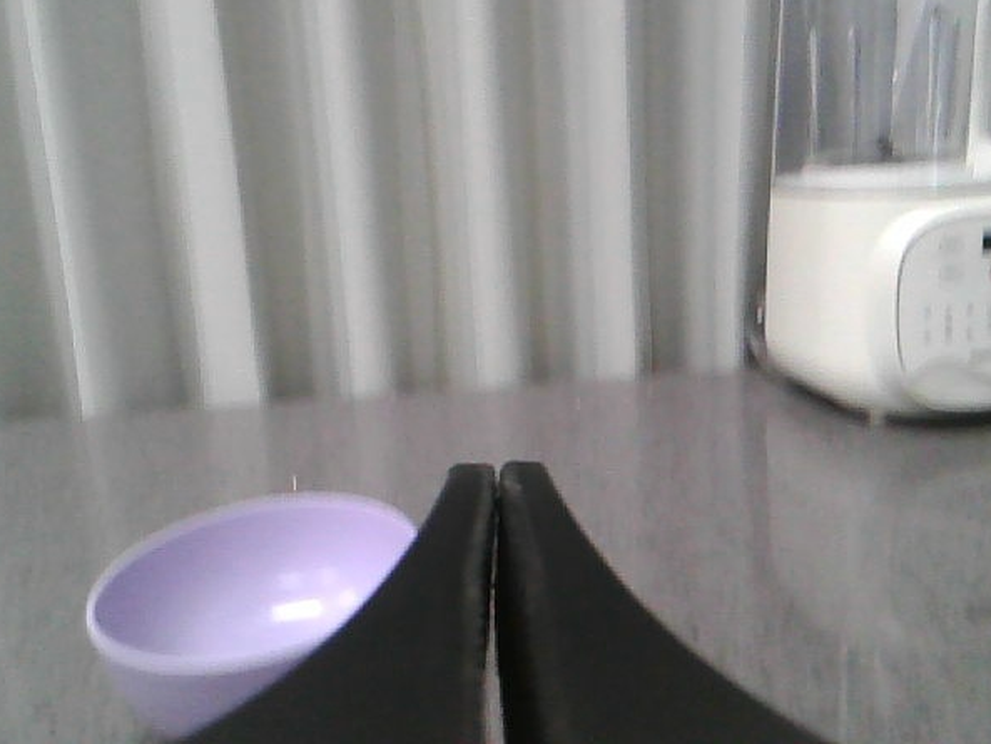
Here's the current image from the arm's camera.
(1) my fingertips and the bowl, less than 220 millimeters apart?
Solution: no
